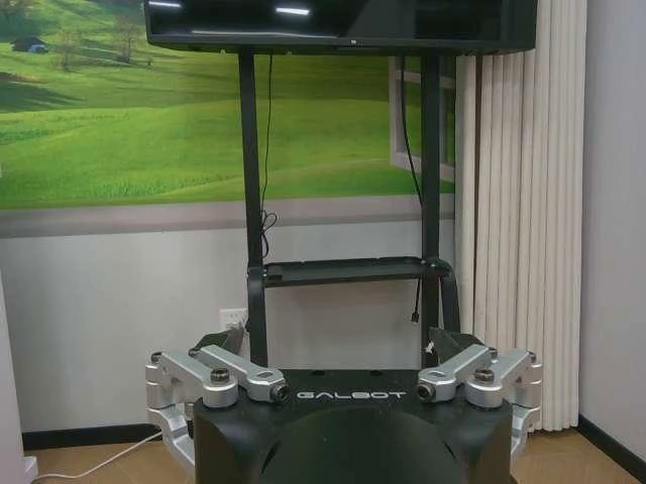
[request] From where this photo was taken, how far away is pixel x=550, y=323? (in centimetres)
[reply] 118.0 cm.
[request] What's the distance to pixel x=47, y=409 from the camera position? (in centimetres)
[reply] 123.5 cm.
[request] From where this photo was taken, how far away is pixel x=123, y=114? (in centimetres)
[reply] 112.6 cm.
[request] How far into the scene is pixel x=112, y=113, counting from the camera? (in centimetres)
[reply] 112.3 cm.
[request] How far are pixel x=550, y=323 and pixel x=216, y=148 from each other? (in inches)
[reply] 44.1 in.
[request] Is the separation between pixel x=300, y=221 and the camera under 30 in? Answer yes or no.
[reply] No.
